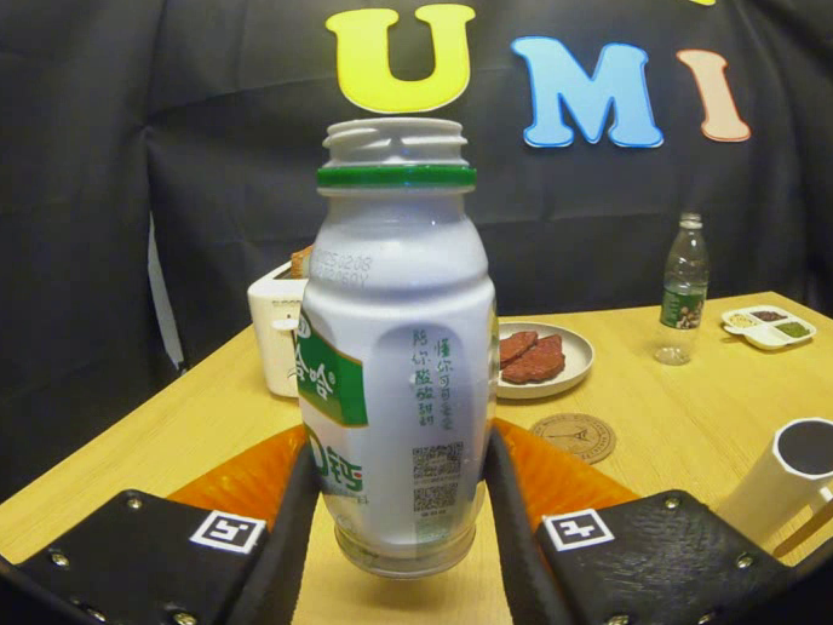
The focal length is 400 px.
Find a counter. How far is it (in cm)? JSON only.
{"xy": [689, 423], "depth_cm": 30.0}
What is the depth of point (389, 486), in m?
0.09
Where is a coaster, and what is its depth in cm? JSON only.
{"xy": [573, 435], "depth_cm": 32.7}
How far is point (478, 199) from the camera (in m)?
0.74
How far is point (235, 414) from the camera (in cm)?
38.4
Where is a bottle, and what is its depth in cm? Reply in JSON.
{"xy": [397, 360], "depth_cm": 8.5}
